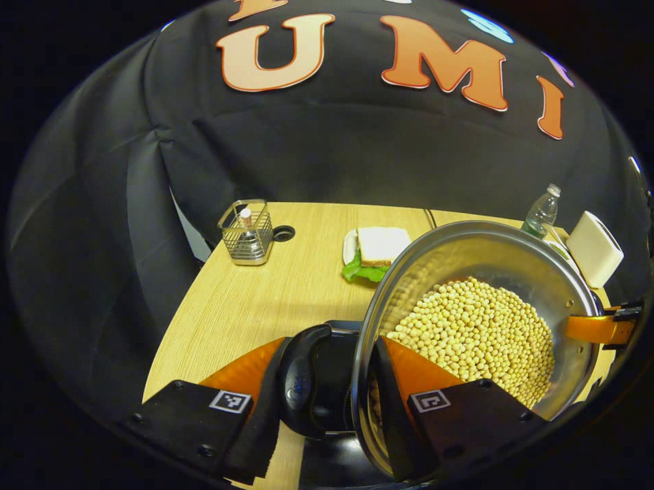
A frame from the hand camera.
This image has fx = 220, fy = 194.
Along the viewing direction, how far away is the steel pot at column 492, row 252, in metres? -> The steel pot at column 492, row 252 sits about 0.183 metres away.
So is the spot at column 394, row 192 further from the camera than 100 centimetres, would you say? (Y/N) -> N
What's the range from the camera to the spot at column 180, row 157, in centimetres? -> 52.6 centimetres from the camera.
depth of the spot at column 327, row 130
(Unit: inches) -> It's about 18.1 inches away.
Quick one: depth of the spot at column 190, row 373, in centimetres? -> Roughly 24.4 centimetres from the viewpoint.
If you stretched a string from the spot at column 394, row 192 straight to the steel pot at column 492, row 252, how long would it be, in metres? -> About 0.420 metres.
